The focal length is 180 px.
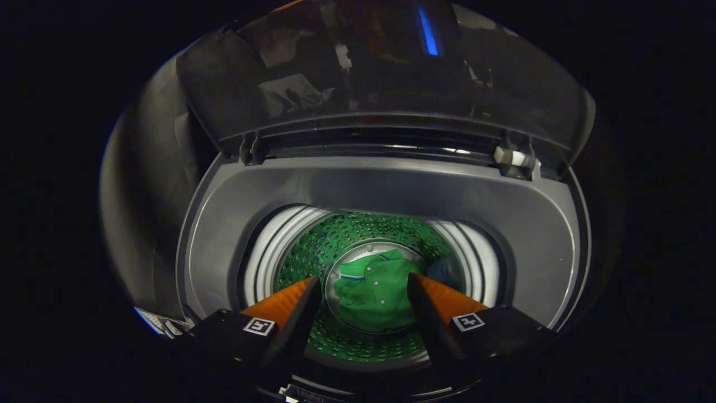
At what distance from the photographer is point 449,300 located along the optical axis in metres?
0.091

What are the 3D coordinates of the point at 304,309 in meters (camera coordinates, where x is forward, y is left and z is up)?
(0.091, 0.037, -0.077)

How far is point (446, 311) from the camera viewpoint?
78mm

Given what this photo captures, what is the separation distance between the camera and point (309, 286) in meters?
0.123

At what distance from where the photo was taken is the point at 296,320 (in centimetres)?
7.4

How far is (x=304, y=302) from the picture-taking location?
0.097 metres

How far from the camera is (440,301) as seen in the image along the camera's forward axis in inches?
3.62

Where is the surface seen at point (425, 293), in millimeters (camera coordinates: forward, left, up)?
(107, -44, -72)

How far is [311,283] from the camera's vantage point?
0.130 metres

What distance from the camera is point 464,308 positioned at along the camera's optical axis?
7.7cm

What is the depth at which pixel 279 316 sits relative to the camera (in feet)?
0.245
